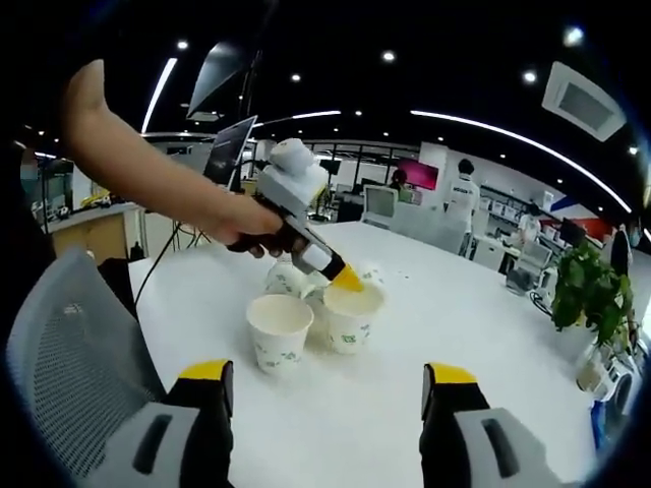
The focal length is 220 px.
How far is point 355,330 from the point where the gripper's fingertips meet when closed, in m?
0.129

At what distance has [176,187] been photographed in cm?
16.9

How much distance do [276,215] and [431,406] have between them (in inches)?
8.52

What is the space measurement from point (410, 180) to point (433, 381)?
317.4cm

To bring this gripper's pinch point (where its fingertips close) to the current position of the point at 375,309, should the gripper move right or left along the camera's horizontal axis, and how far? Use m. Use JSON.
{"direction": "right", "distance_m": 0.049}

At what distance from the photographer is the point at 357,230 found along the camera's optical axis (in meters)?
1.068

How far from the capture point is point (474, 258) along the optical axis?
7.283ft

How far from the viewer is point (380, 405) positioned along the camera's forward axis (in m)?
0.208

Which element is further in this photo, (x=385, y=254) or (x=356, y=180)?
(x=356, y=180)

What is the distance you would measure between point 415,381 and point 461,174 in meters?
2.457

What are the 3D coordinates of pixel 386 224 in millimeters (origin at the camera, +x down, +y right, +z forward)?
(-385, 621, 2149)

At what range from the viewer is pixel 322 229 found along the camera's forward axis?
968mm

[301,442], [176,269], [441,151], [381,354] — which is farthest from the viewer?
[441,151]

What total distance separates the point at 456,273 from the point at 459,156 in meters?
4.910

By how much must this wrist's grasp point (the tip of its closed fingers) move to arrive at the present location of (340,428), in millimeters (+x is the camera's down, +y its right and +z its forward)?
(121, 4, 48)

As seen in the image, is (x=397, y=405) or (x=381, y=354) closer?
(x=397, y=405)

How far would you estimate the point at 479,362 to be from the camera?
0.278m

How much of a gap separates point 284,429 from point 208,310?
0.773ft

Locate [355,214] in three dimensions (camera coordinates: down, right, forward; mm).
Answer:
(-991, 616, 4405)

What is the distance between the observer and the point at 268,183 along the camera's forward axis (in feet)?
0.703

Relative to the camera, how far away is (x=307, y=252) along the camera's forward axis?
229mm

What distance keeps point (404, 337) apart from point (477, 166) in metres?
5.360

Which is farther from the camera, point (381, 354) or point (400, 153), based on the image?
point (400, 153)

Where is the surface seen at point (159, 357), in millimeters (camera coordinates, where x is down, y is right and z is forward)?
(127, -221, 199)

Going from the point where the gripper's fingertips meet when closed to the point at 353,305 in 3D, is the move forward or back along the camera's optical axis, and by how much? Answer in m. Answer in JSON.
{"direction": "forward", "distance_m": 0.127}

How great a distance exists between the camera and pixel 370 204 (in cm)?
226.6

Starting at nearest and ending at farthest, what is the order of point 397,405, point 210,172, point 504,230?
1. point 397,405
2. point 210,172
3. point 504,230
